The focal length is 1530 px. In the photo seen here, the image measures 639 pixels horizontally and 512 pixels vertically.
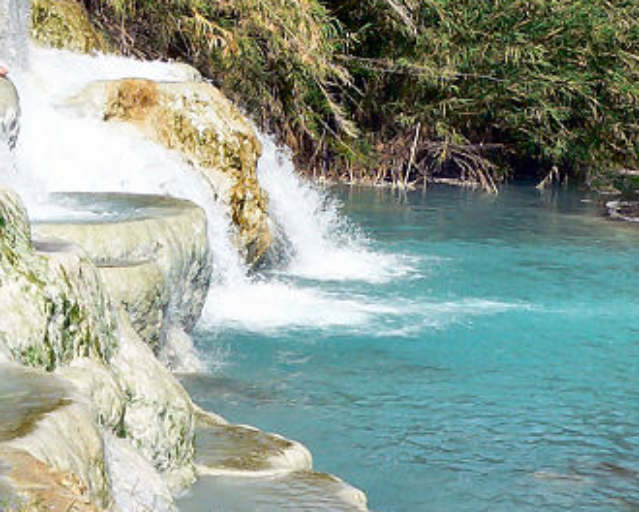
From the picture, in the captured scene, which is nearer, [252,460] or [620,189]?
[252,460]

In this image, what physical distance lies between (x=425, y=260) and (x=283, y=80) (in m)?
5.68

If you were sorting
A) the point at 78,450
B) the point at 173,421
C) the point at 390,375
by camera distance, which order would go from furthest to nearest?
the point at 390,375
the point at 173,421
the point at 78,450

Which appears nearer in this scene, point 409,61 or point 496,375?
point 496,375

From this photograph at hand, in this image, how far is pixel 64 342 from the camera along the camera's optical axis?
785 centimetres

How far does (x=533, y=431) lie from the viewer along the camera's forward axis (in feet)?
32.4

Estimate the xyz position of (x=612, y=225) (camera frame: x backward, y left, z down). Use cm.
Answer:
(-1985, -379, -38)

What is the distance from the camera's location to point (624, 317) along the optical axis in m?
13.8

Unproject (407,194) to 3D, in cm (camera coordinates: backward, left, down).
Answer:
(-2246, -129, -89)

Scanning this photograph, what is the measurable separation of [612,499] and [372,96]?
1500cm

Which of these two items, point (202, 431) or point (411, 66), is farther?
point (411, 66)

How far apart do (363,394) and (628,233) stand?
370 inches

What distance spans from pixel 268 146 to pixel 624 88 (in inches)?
300

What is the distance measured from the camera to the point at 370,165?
2290 cm

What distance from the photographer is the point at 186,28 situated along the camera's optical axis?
1936cm

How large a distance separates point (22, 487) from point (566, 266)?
492 inches

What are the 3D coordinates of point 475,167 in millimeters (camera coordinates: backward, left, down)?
(-23816, -2415, -1359)

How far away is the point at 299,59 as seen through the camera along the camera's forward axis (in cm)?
2019

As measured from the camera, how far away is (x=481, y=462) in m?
9.14

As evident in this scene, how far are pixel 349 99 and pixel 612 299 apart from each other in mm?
9368

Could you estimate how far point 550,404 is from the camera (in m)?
10.6

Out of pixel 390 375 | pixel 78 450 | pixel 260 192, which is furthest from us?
pixel 260 192

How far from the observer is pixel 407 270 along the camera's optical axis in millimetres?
15775
